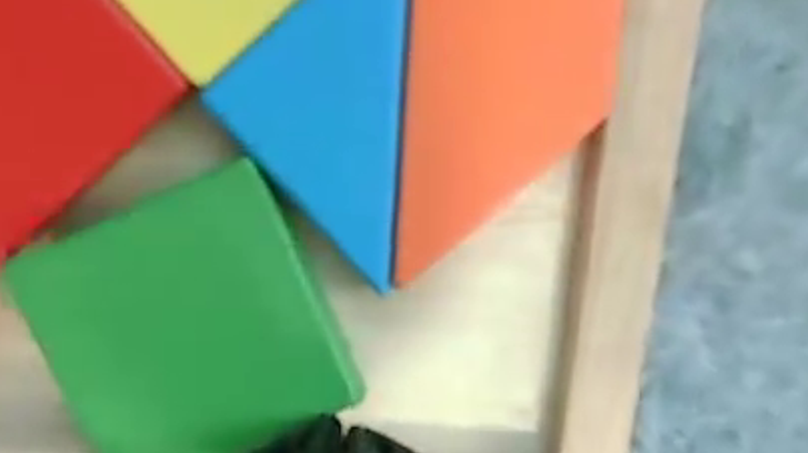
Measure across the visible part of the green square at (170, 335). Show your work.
Physical size ≈ 3.7 cm
Edge pixels: (59, 387), (311, 271)
Apparent size = √((311 − 59)² + (387 − 271)²) = 277 px
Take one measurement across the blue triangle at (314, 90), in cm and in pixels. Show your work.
Physical size ≈ 2.3 cm
Edge pixels: (212, 84), (404, 97)
Apparent size = √((404 − 212)² + (97 − 84)²) = 192 px
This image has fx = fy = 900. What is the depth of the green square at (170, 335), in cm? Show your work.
Depth = focal length × physical size ÷ apparent size = 900 × 3.7 ÷ 277 = 12.0 cm
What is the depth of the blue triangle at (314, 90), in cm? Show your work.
Depth = focal length × physical size ÷ apparent size = 900 × 2.3 ÷ 192 = 10.8 cm
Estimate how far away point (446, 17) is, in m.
0.11
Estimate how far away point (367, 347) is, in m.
0.13
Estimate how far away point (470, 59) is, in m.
0.11
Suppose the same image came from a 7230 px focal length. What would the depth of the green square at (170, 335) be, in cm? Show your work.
Depth = focal length × physical size ÷ apparent size = 7230 × 3.7 ÷ 277 = 96.6 cm
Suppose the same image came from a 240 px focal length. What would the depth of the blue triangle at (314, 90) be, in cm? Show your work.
Depth = focal length × physical size ÷ apparent size = 240 × 2.3 ÷ 192 = 2.9 cm
